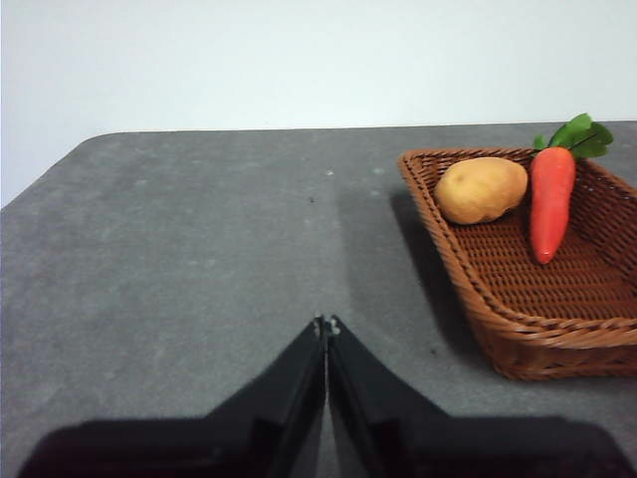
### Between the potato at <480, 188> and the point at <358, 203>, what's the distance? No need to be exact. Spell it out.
fifteen centimetres

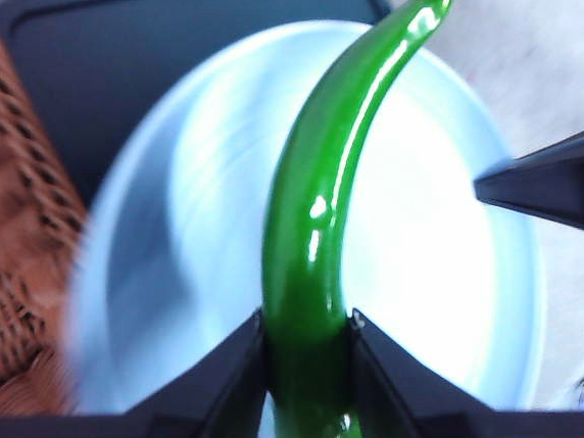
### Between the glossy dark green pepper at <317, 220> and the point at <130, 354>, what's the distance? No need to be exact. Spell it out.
eleven centimetres

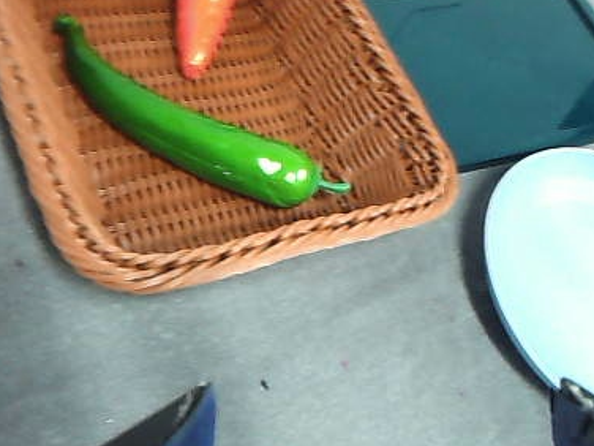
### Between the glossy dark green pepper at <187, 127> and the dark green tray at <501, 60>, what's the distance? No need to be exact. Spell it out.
twenty-seven centimetres

